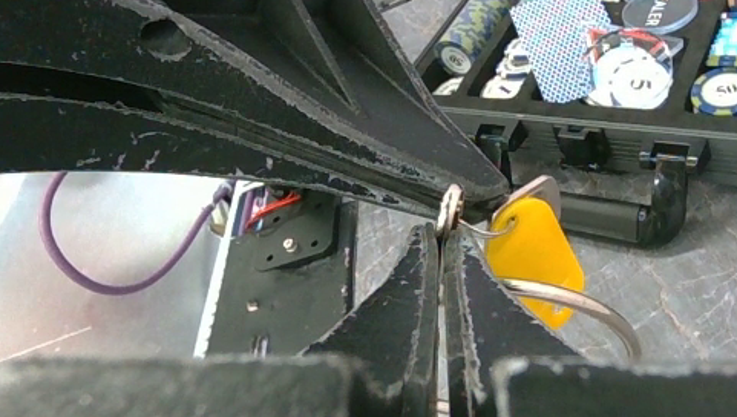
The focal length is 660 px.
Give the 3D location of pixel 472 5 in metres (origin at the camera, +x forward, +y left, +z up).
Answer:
(0.512, -0.083, 0.162)

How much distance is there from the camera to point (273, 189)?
577 mm

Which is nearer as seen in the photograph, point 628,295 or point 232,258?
point 628,295

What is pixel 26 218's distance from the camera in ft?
2.602

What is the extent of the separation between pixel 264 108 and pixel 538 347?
0.086m

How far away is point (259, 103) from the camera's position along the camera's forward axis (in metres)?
0.143

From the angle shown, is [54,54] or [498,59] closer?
[54,54]

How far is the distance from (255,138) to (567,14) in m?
0.360

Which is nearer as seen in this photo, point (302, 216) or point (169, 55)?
point (169, 55)

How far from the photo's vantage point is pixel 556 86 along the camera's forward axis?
0.433m

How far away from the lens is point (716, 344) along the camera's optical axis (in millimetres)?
333

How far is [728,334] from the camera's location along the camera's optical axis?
332mm

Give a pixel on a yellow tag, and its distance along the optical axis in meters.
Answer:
(532, 249), 0.162 meters

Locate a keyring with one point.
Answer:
[578,295]

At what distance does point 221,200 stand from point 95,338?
15.2 centimetres

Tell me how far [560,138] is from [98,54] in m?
0.318

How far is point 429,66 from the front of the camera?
1.674 feet

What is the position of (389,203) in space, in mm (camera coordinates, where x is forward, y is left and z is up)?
(155, -5, 1)

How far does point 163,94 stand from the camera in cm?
14.5
